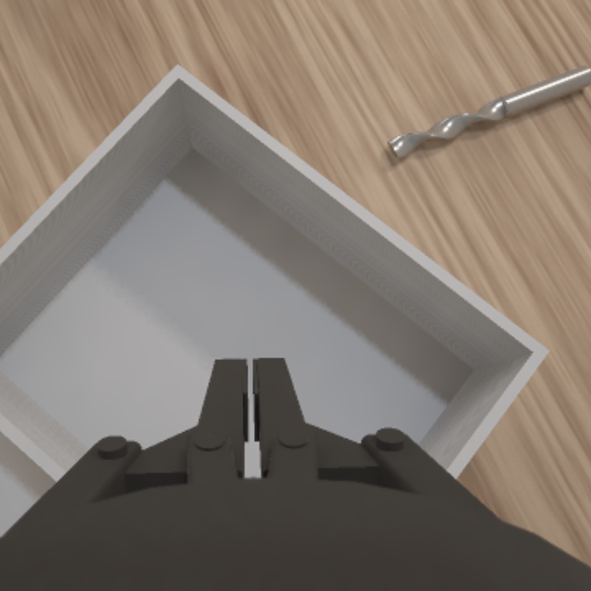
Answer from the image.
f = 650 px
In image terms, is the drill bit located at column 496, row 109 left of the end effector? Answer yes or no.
no
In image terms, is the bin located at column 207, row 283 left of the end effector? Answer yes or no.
yes
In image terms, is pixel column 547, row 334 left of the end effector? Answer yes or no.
no
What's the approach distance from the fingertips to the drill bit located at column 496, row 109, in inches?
6.4 in
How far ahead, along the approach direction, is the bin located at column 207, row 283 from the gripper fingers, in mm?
128 mm
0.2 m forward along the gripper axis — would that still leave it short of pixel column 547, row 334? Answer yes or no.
no
